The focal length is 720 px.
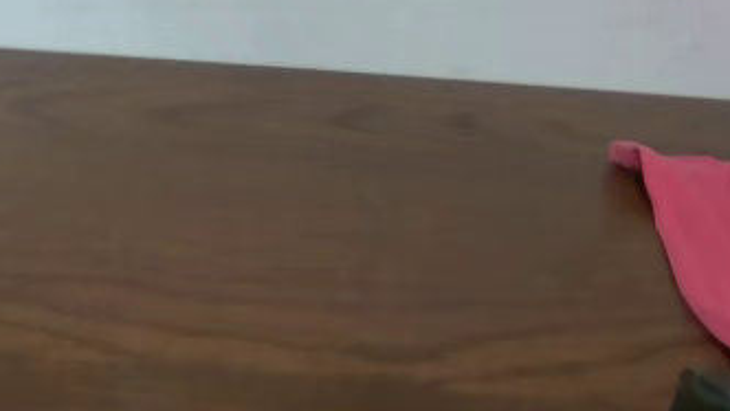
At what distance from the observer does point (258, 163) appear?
47.5cm

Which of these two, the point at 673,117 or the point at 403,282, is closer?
the point at 403,282

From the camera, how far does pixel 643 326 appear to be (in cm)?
37.8

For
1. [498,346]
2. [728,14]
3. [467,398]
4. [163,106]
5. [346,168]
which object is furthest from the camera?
[728,14]

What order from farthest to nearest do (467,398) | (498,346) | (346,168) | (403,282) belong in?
(346,168)
(403,282)
(498,346)
(467,398)

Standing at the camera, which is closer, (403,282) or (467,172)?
(403,282)

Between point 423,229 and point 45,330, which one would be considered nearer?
point 45,330

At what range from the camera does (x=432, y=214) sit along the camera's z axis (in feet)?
1.456

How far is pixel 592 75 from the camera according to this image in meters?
0.619

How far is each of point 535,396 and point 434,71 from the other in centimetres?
34.9

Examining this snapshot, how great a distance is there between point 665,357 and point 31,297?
31.3 centimetres

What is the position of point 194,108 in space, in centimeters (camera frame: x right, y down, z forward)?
(-13.1, -7.4, 53.4)

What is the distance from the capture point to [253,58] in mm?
608

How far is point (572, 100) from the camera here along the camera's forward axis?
1.989 feet

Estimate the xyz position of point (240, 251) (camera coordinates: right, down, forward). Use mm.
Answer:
(-70, 26, 395)

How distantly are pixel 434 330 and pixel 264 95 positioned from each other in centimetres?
27.7

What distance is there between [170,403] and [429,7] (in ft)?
1.307

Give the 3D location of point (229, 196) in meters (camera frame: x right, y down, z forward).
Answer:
(-0.085, -0.006, 0.439)

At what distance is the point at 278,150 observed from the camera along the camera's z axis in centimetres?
49.1

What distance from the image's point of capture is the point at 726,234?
0.449m

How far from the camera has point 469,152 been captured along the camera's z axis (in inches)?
20.21

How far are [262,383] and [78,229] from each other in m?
0.155

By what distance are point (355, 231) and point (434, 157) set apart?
0.369 feet
